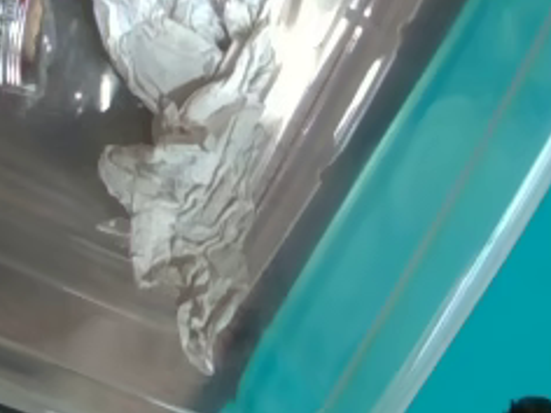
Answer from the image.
Estimate the true distance between point (85, 66) and point (374, 323). A rough figure will do. Spell it out. Answer: eleven centimetres
Estimate the true distance between point (407, 299) and point (391, 344). A rough figure will do. Spell it out. Answer: one centimetre
Estimate the true distance between point (43, 234) and point (400, 164). A rough figure will do. Spell it out. Answer: twelve centimetres
Can you tell how far point (391, 344) is from the camera? A rough figure will do. Spell it out. Answer: seventeen centimetres
Distance from camera: which is greater, point (374, 323) or point (43, 234)? Answer: point (43, 234)
